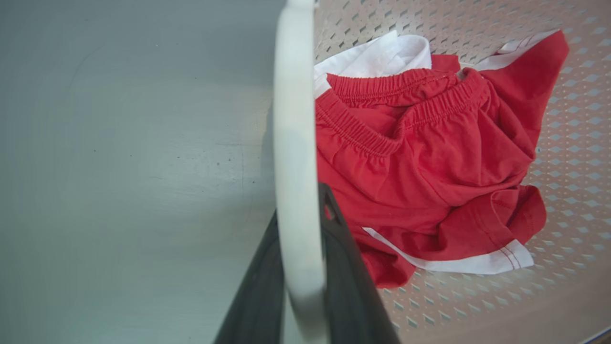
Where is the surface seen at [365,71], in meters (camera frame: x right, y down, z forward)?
(0.047, -0.088, 0.182)

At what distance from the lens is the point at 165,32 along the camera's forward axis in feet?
0.635

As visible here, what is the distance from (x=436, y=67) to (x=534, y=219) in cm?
16.1

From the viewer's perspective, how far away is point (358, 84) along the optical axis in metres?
0.183

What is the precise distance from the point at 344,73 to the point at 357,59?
0.014 m

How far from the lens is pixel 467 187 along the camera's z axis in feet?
0.608

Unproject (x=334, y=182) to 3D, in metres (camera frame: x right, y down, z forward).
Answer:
(0.023, -0.001, 0.182)

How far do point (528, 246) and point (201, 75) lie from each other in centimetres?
34.0

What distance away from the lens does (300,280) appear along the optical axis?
67 millimetres

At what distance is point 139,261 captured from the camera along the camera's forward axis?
207 mm

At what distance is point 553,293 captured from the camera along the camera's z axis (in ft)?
0.559

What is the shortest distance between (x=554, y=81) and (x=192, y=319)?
0.391 m

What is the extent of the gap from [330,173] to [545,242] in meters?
0.219

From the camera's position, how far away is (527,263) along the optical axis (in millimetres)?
186

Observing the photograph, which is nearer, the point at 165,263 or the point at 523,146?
the point at 523,146

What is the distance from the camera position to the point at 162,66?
0.196 meters

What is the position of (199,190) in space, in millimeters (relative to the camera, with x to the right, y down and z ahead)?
(-97, 7, 212)

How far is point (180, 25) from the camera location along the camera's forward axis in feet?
0.640

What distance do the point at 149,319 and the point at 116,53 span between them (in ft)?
0.790
